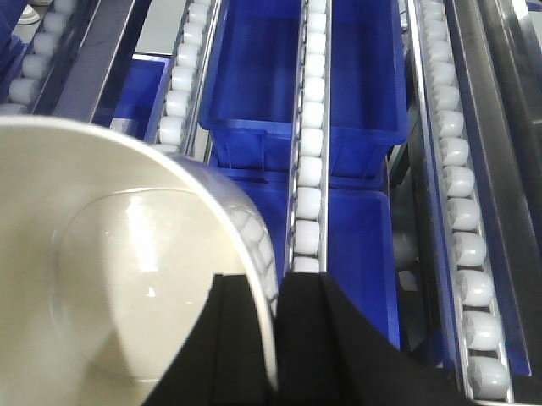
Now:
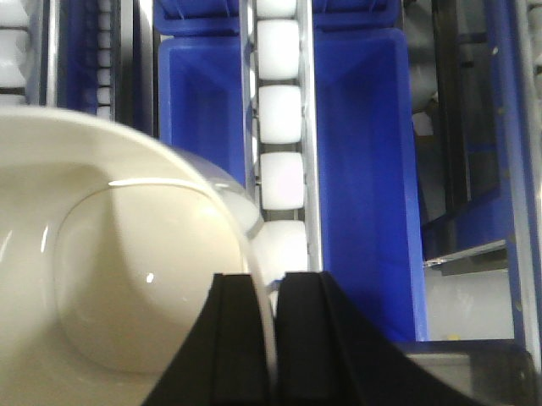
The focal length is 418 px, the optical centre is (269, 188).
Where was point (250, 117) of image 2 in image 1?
[289, 236]
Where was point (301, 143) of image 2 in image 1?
[317, 253]
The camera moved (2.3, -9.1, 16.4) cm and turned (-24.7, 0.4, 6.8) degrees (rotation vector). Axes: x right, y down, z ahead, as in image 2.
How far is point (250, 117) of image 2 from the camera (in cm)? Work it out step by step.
In image 1: (289, 236)
Lens distortion: small
Without the rotation = (289, 236) rotated by (24.7, -0.4, -6.8) degrees = (282, 49)
Shift in y = 49 - 117 = -68 px
Pixels from centre = 49 - 188 = -139 px
Depth = (focal length * move down - pixels from centre * move ahead) / shift = (418 * (-9.1) - (-139) * 16.4) / (-68) = (-3803.8 - (-2279.6)) / (-68) = -1524.2 / (-68) = 22.4 cm
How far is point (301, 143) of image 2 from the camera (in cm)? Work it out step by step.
In image 1: (317, 253)
Lens distortion: small
Without the rotation = (317, 253) rotated by (24.7, -0.4, -6.8) degrees = (312, 63)
Shift in y = 63 - 143 = -80 px
Pixels from centre = 63 - 188 = -125 px
Depth = (focal length * move down - pixels from centre * move ahead) / shift = (418 * (-9.1) - (-125) * 16.4) / (-80) = (-3803.8 - (-2050)) / (-80) = -1753.8 / (-80) = 21.9 cm
